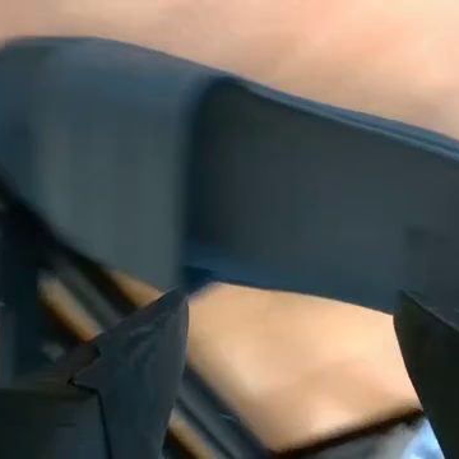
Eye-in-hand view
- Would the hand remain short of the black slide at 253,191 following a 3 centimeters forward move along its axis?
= Yes
